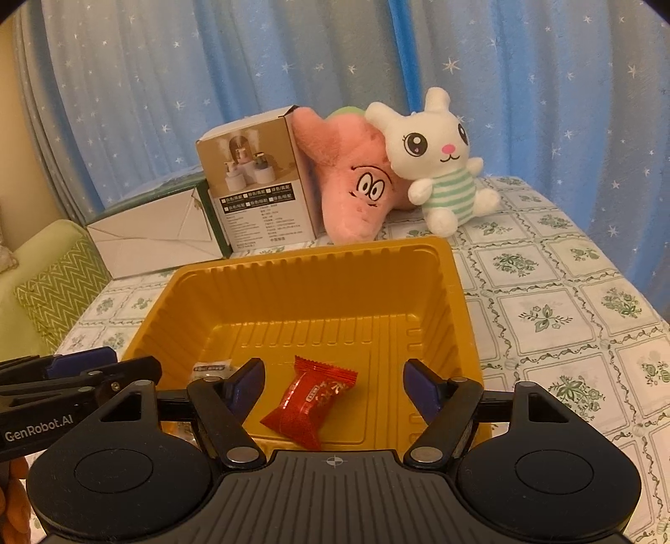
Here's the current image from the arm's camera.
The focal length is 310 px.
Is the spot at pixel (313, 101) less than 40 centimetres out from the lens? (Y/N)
N
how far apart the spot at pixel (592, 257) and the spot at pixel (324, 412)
348 millimetres
